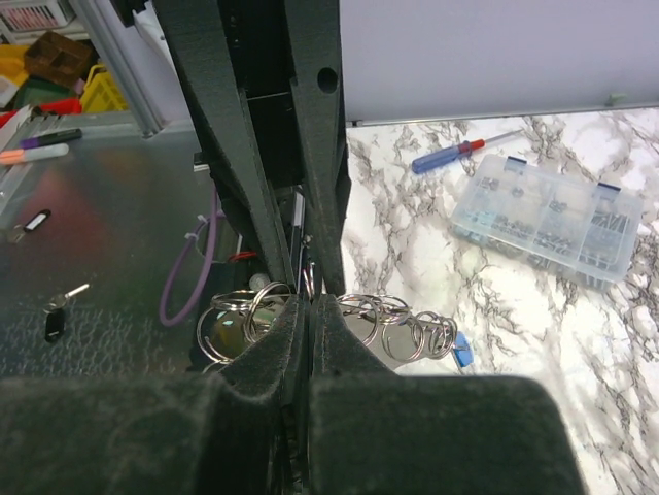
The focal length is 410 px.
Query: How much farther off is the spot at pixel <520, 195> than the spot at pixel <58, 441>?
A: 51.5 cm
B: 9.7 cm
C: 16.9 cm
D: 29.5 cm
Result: A
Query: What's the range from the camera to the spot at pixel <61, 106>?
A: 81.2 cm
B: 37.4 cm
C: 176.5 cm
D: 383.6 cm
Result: C
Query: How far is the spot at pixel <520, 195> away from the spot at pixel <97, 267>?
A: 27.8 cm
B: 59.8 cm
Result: B
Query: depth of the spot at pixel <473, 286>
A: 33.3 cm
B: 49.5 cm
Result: B
